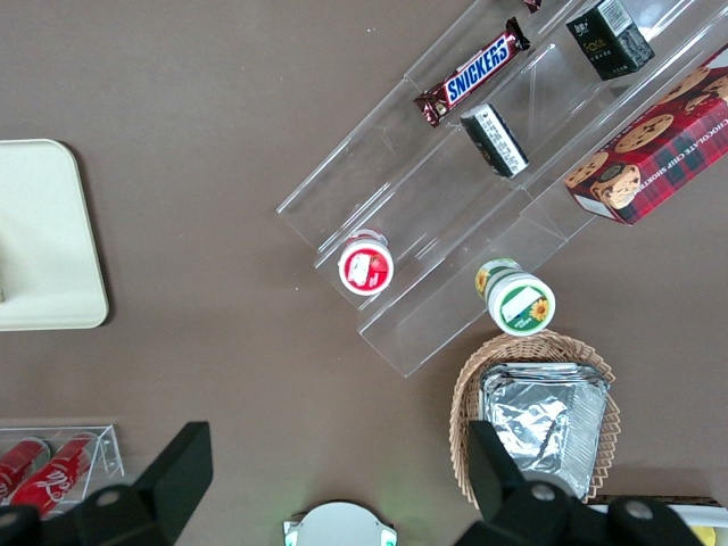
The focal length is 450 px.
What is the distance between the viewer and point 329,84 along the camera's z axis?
0.538 m

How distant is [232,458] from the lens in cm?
68.2

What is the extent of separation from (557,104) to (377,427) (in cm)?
49.7

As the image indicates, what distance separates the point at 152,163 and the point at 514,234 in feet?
1.445

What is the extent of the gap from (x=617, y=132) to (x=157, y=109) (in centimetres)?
52.1

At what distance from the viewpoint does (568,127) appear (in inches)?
21.54

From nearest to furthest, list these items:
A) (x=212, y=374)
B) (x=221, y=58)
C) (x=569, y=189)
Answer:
(x=569, y=189) < (x=221, y=58) < (x=212, y=374)

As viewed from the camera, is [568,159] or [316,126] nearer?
[568,159]

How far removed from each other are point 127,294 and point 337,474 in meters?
0.401

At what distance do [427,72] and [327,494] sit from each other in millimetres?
619

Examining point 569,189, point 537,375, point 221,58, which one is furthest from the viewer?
point 537,375

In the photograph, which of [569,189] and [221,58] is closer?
[569,189]

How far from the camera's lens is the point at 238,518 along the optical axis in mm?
716

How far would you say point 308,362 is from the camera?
25.09 inches

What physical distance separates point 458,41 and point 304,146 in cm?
21.7

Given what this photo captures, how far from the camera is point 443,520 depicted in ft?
2.353

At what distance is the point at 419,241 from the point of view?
0.593 metres

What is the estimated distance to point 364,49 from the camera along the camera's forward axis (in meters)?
0.528

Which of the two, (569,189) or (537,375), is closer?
(569,189)

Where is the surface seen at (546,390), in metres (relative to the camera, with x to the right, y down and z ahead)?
(0.228, 0.157, 0.588)

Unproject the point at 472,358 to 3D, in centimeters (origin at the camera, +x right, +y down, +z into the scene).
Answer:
(13.3, 11.7, 59.2)

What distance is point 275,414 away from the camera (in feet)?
2.168

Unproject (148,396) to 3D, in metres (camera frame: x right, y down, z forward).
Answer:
(-0.322, 0.184, 0.656)
